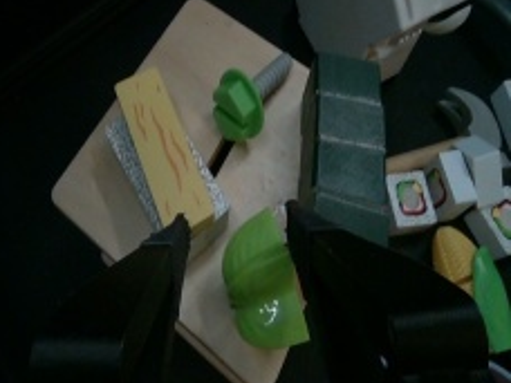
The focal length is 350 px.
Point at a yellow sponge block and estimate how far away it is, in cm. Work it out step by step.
Pixel: (175, 180)
Edges: (142, 163), (186, 145)
Size in pixels = sqrt((186 - 142)^2 + (163 - 145)^2) = 48 px
Real size: about 2.4 cm
Depth = focal length * real size / size in pixels = 350 * 2.4 / 48 = 17.5 cm
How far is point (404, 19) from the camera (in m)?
0.273
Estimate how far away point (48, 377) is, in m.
0.070
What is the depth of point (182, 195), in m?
0.175
